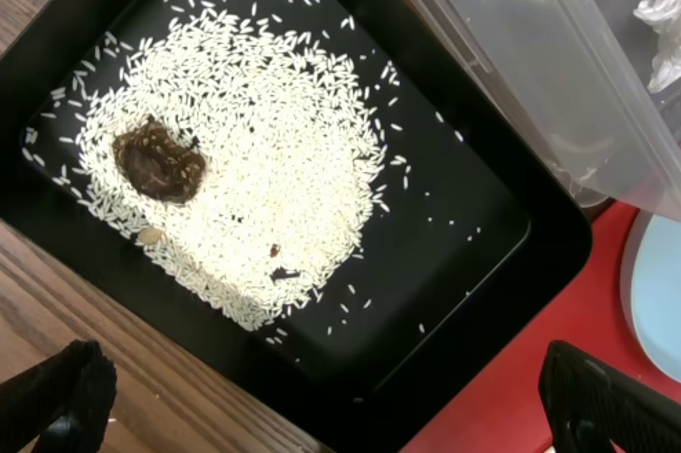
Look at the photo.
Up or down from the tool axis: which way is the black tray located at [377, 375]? In the tool frame, the vertical direction toward the black tray located at [377, 375] is down.
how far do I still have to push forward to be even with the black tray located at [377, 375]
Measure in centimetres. The approach-axis offset between the TCP and the black tray located at [377, 375] is 13.7 cm.
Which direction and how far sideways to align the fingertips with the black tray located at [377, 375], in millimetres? With respect to the gripper tips, the lateral displacement of the black tray located at [377, 375] is 31 mm right.
